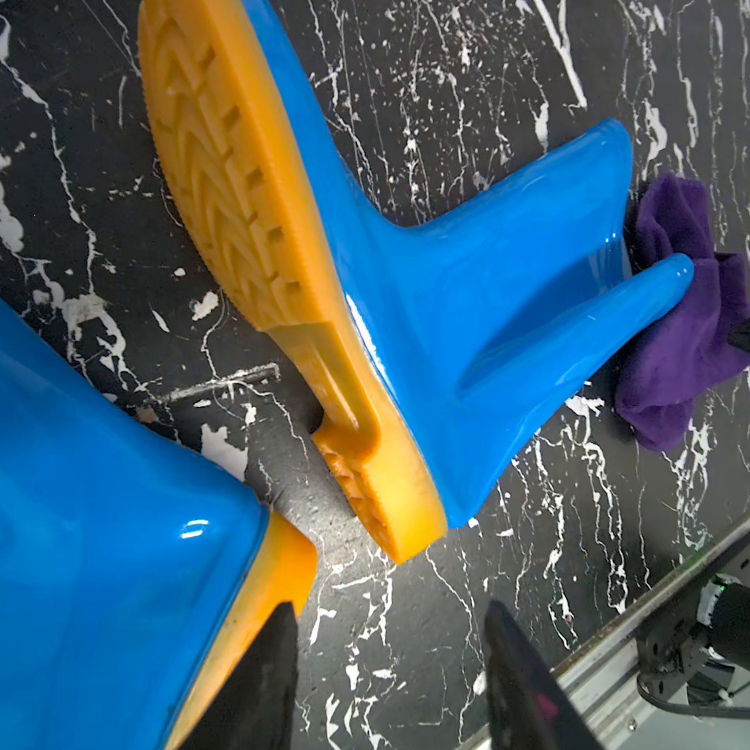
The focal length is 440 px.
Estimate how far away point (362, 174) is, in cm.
23.5
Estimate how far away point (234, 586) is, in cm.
15.9
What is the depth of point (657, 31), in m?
0.34
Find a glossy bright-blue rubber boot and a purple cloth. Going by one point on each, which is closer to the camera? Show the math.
Glossy bright-blue rubber boot: at (361, 306), depth ≈ 16.1 cm
Purple cloth: at (685, 358), depth ≈ 32.9 cm
Comparison: 16.1 < 32.9
Closer: glossy bright-blue rubber boot
